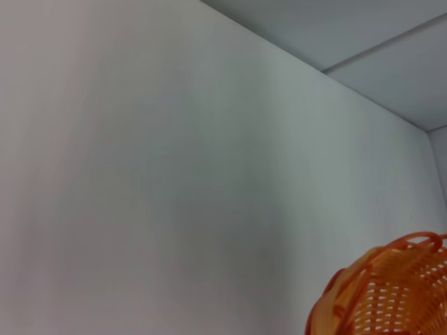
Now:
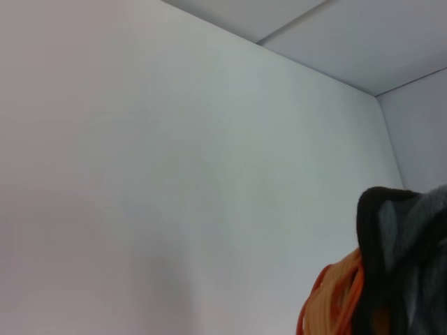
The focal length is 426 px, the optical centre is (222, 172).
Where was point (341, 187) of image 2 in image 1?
[392, 215]
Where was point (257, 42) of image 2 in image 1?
[323, 70]
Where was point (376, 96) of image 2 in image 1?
[427, 132]
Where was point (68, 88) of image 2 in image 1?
[168, 97]
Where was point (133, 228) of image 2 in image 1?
[213, 229]
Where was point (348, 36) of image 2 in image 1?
[410, 71]
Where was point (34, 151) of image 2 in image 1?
[139, 150]
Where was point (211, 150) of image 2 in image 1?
[279, 166]
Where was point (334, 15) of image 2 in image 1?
[400, 50]
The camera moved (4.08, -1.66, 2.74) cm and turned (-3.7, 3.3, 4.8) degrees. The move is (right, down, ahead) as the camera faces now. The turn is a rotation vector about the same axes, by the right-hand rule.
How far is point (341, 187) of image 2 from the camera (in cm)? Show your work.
In image 1: (392, 215)
Lens distortion: small
Corrected for the turn = (392, 215) rotated by (3.7, -3.3, -4.8) degrees = (365, 174)
Shift in x = 365 - 341 = 24 px
Pixels from centre = 365 - 222 = 143 px
Depth = (focal length * move right - pixels from centre * move ahead) / shift = (426 * 4.08 - 143 * 2.74) / 24 = (1738.08 - 391.82) / 24 = 1346.26 / 24 = 56.1 cm
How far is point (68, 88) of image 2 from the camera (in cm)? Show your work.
In image 1: (168, 97)
Lens distortion: small
Corrected for the turn = (168, 97) rotated by (3.7, -3.3, -4.8) degrees = (135, 73)
Shift in x = 135 - 68 = 67 px
Pixels from centre = 135 - 222 = -87 px
Depth = (focal length * move right - pixels from centre * move ahead) / shift = (426 * 4.08 - (-87) * 2.74) / 67 = (1738.08 - (-238.38)) / 67 = 1976.46 / 67 = 29.5 cm
